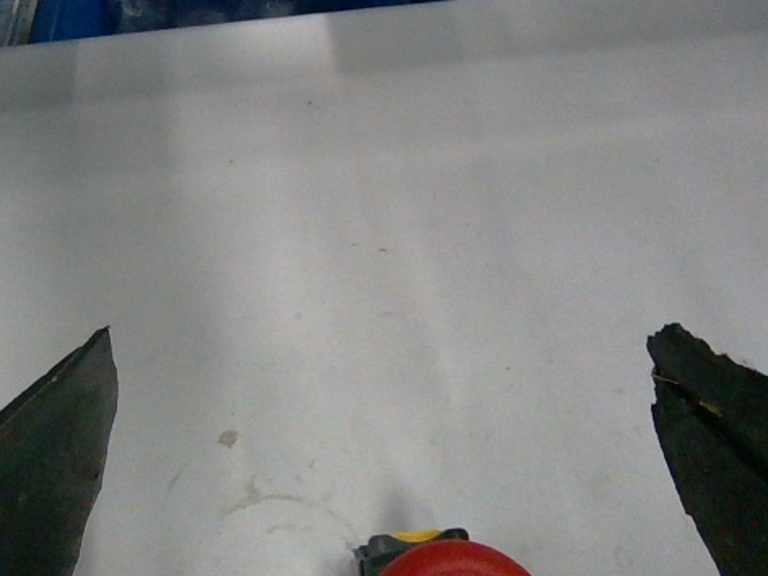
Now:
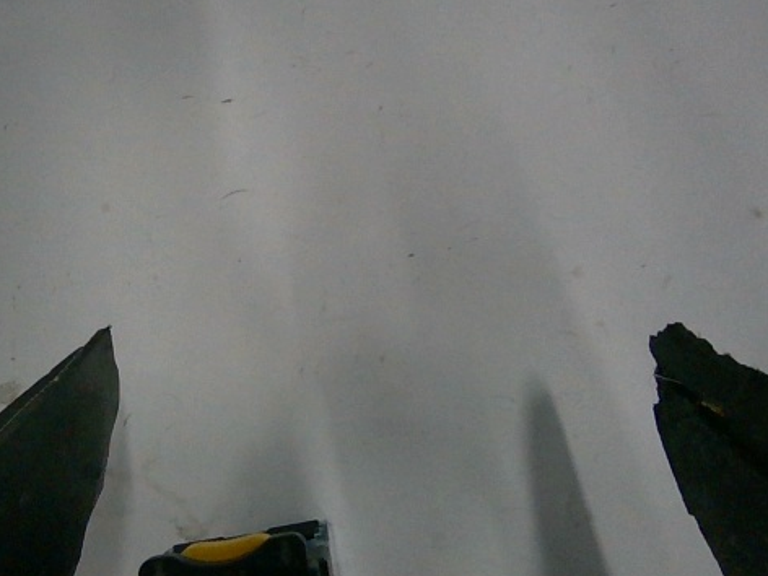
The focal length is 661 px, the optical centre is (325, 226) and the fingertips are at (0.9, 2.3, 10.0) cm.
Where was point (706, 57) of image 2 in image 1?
[709, 250]
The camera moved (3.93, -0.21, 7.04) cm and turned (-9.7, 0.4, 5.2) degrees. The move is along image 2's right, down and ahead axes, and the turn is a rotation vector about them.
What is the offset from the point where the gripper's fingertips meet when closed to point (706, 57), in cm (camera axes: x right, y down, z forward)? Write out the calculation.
Match in image 1: (709, 250)
Lens distortion: small
Without the rotation = (709, 250) rotated by (9.7, -0.4, -5.2) degrees = (703, 103)
Parallax in y = 103 - 57 = 46 px
Pixels from centre = 103 - 226 = -123 px
Depth = (focal length * move down - pixels from centre * move ahead) / parallax = (661 * (-0.21) - (-123) * 7.04) / 46 = (-138.81 - (-865.92)) / 46 = 727.11 / 46 = 15.8 cm
Right of the camera = (x - centre x) * depth / focal length = (706 - 325) * 15.8 / 661 = 9.1 cm
Down from the camera = (y - centre y) * depth / focal length = (57 - 226) * 15.8 / 661 = -4.0 cm
Offset = (right, down, depth) - fingertips = (9.1, -4.0, 15.8) - (0.9, 2.3, 10.0) = (8.2, -6.3, 5.8) cm
Between the fingers? no
